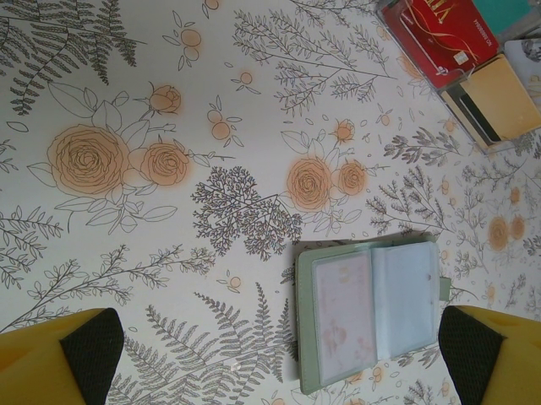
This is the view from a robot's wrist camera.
Tell me how far it is between point [237, 178] and point [383, 271]. (in m) ~0.145 m
Give me the depth of point [341, 303]. (in m) ~0.253 m
Has point [383, 271] got more than 0.6 m of space between it and the camera? (Y/N) N
What distance is point [287, 244] from the camera at? (in m) ~0.242 m
What distance is point [363, 60] from the camera at? (in m) ~0.276 m
